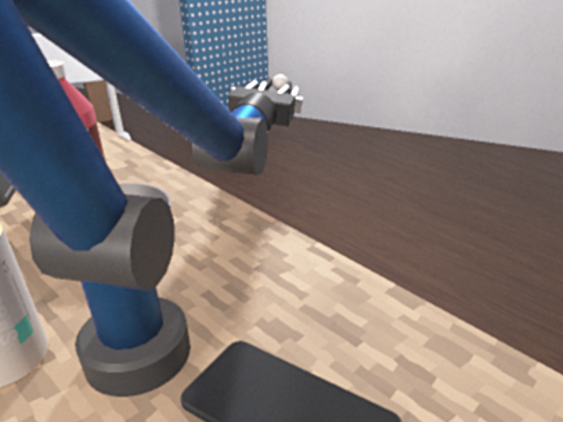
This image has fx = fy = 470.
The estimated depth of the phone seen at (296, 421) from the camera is thirty-two centimetres.
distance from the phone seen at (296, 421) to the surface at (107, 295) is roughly sixteen centimetres
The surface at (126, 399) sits thirty-five centimetres from the camera.
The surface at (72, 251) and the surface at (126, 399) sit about thirteen centimetres from each other.
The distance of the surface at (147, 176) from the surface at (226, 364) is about thirty-nine centimetres.
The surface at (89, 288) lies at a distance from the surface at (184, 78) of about sixteen centimetres.
